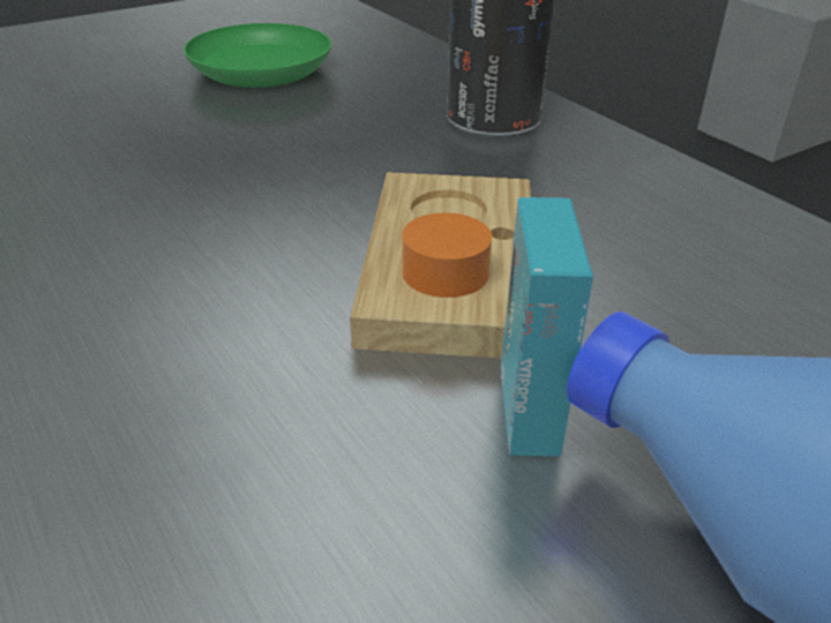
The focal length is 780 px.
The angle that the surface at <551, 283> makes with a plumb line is 0 degrees.
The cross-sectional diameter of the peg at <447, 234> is 3.3 centimeters.
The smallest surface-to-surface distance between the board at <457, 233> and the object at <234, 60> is 14.8 centimeters.
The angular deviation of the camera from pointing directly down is 53 degrees.
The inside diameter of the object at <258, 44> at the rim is 9.0 centimeters.
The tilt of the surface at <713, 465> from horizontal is 71 degrees.
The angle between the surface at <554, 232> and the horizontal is 0 degrees.
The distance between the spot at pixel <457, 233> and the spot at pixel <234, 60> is 29.2 centimeters.
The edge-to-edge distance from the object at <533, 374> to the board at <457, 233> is 0.5 centimeters.
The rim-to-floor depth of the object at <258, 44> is 1.2 centimeters.
